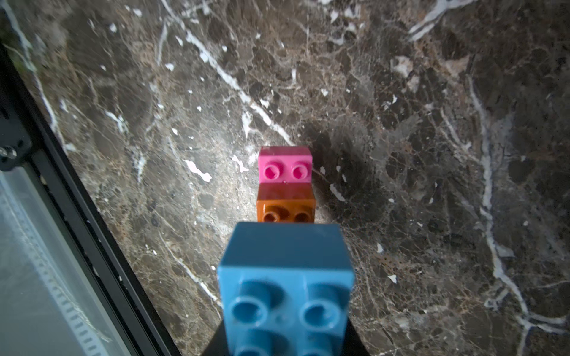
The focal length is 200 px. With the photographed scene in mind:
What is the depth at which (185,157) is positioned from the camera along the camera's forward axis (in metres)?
0.199

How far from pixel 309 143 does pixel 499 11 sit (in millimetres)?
150

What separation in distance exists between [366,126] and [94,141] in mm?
278

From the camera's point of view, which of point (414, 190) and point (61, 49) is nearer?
point (414, 190)

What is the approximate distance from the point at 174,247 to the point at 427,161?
0.832 feet

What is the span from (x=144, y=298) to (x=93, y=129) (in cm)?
18.7

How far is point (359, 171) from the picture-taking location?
169 millimetres

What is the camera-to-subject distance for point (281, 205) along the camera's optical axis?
10.6cm

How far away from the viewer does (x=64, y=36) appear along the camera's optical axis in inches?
8.04

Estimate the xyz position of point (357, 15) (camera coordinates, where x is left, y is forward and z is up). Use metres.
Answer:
(-0.058, 0.152, 0.119)

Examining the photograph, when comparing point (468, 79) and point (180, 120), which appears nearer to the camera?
point (468, 79)

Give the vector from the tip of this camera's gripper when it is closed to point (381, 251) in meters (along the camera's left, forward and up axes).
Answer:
(-0.086, 0.080, -0.005)

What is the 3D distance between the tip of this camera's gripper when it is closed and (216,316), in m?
0.169

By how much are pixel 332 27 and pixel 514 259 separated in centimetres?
22.2

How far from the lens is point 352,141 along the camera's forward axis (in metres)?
0.166

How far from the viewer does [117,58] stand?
197mm

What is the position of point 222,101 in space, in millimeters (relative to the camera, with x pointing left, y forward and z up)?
(55, 183, 69)

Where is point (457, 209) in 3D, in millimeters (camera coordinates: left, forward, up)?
(-140, 159, -19)

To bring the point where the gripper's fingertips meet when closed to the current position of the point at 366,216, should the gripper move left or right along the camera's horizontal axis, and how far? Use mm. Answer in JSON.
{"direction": "right", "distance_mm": 73}

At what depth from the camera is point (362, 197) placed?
0.172 m

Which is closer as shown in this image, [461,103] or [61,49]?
[461,103]

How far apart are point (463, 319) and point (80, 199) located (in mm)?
407

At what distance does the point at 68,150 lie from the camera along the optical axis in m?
0.225

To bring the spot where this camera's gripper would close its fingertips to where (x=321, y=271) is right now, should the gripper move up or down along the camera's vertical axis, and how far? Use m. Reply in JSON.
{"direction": "up", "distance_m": 0.031}

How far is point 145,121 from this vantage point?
0.661 ft
